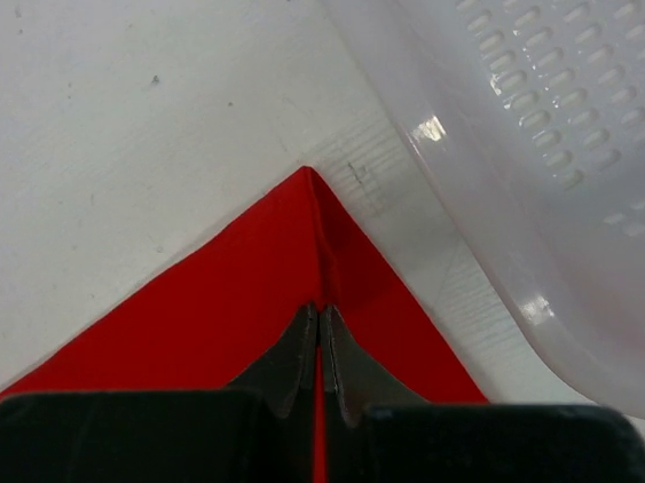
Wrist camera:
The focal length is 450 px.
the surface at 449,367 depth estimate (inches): 8.2
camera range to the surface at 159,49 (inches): 8.7
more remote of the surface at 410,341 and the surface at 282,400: surface at 410,341
